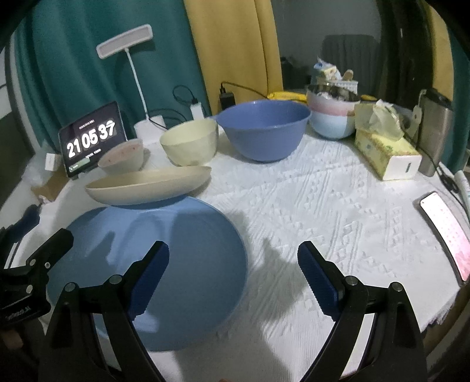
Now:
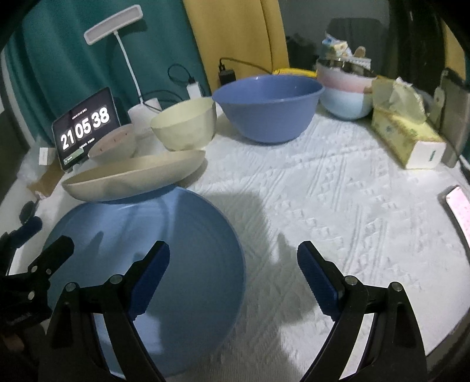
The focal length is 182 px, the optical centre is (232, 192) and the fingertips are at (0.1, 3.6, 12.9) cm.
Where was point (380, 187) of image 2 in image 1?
[358, 197]
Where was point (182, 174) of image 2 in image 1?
[190, 187]
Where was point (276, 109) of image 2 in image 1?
[270, 134]
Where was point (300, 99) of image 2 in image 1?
[291, 125]
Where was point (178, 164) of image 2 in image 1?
[187, 178]
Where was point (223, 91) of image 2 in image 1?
[225, 115]
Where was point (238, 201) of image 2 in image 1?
[239, 209]
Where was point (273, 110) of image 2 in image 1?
[268, 134]
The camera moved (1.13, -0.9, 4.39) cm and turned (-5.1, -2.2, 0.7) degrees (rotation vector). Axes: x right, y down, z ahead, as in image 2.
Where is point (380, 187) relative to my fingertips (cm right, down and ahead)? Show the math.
In image 1: (358, 197)
Lens distortion: too large to triangulate
Depth ≈ 16.1 cm
Right of the camera ≈ 17.4 cm
Down from the camera ≈ -0.5 cm
Offset = (right, down, depth) - fingertips = (17.4, -0.5, 16.1) - (0.1, 3.6, 12.9) = (17.3, -4.1, 3.2) cm
Would the fingertips close on that exact spot? no
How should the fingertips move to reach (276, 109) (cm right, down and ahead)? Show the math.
In image 1: (270, 134)
Lens distortion: small
With the camera's turn undone = (270, 134) rotated by (5.1, 2.2, -0.7) degrees = (278, 114)
Shift in y = 114 - 109 = 5 px, too small to triangulate
Depth ≈ 18.3 cm
Right of the camera ≈ 4.8 cm
Down from the camera ≈ -9.2 cm
Offset = (right, down, depth) - fingertips = (4.8, -9.2, 18.3) - (0.1, 3.6, 12.9) = (4.7, -12.8, 5.4) cm
Would the fingertips close on that exact spot? no
